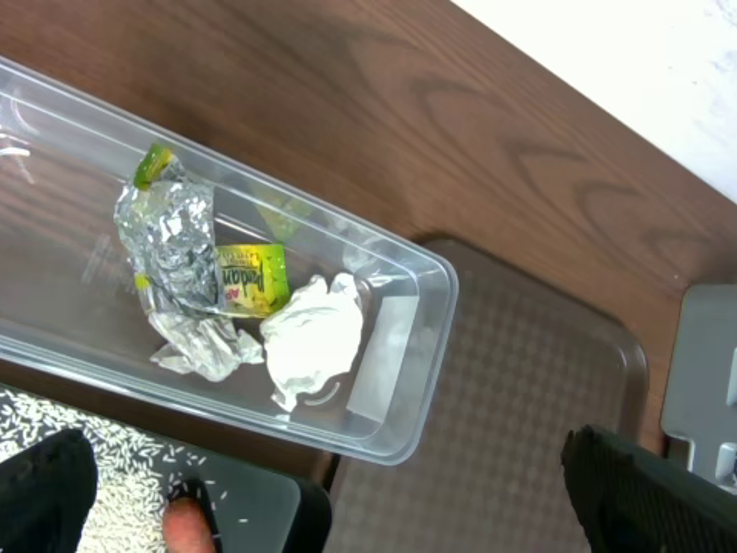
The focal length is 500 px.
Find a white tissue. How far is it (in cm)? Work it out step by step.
Pixel: (310, 332)
Endpoints: (271, 376), (358, 298)
Size in pixels = sqrt((358 - 271)^2 + (376 - 298)^2) = 117 px
Physical size ≈ 8.9 cm
Depth = focal length * physical size / size in pixels = 500 * 8.9 / 117 = 38.0 cm
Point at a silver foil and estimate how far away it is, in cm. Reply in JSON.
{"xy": [163, 214], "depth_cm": 27.4}
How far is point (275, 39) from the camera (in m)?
0.399
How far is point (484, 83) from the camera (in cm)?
47.3
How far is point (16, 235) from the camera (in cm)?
31.7
